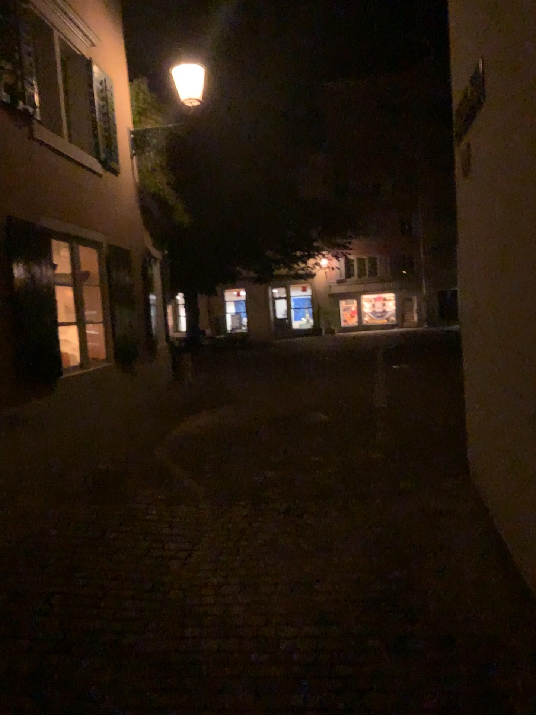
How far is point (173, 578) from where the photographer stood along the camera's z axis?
3.33 metres

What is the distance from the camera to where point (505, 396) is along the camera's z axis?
2994 millimetres

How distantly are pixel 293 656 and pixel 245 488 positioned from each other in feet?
7.35

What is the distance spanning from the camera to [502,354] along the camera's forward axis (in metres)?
3.00

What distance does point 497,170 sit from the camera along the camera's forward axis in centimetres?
270

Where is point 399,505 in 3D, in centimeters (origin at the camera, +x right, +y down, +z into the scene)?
(90, 105, 405)

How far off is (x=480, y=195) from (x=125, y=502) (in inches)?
128

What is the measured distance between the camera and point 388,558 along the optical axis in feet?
10.7

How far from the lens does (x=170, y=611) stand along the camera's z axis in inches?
117

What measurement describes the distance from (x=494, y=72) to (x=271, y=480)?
3.38 metres

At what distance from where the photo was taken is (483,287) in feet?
10.2

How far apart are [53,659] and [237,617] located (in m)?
0.83

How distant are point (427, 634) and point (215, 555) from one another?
4.63ft

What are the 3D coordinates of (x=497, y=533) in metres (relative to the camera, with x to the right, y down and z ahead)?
(1.22, 0.97, 3.18)

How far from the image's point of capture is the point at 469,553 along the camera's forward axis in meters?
3.22

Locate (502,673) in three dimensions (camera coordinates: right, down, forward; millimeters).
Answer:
(895, 1228, 2273)

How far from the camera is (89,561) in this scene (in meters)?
3.59
